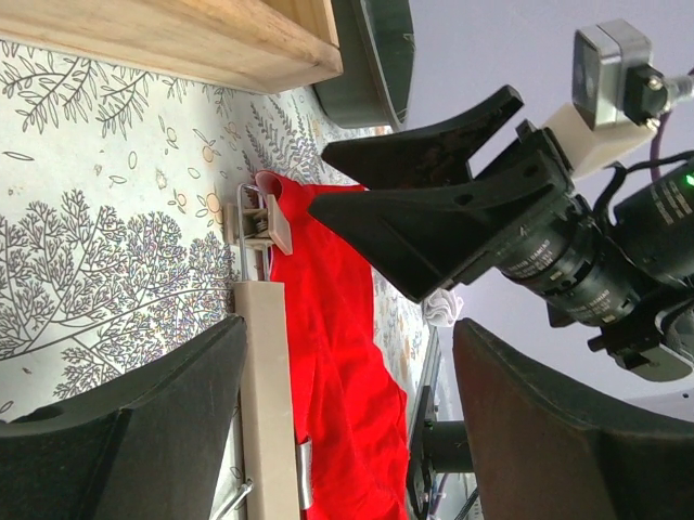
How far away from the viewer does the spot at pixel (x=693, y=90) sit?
0.210 m

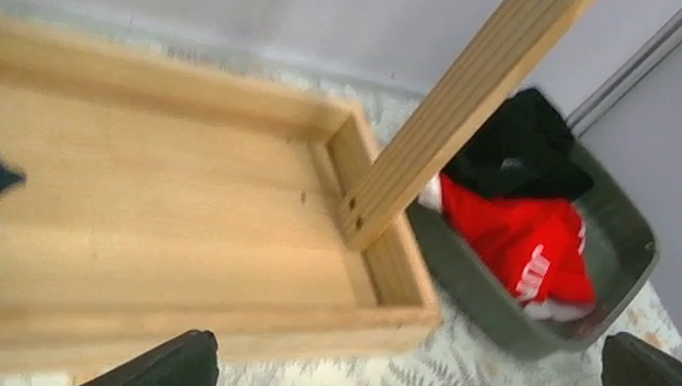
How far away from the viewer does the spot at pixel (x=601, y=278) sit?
0.748 m

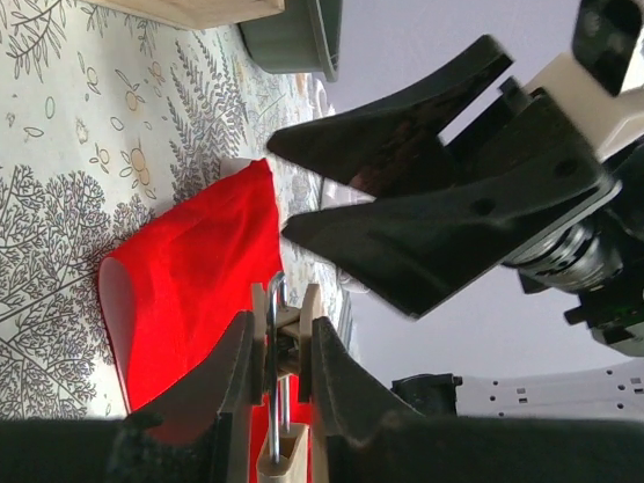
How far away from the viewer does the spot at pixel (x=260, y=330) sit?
0.124 m

